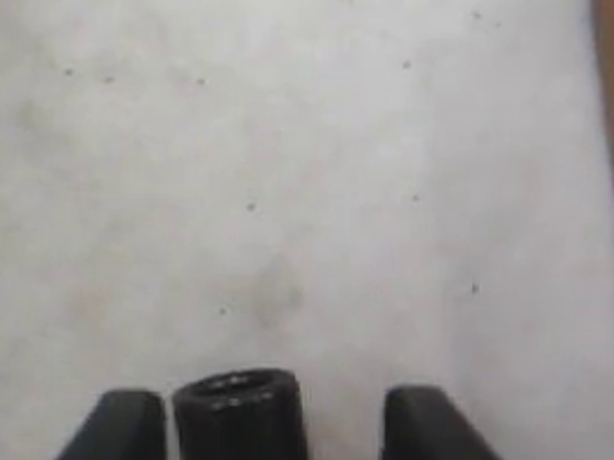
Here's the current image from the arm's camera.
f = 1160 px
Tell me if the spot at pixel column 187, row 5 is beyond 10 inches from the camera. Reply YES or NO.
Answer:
NO
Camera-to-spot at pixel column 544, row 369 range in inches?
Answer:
7.0 inches
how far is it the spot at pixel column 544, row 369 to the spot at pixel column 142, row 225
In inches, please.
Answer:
2.5 inches
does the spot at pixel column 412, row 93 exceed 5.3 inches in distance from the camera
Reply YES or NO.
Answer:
YES
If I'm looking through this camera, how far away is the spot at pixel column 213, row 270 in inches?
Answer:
6.7 inches
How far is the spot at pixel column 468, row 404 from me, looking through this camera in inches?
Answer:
7.0 inches
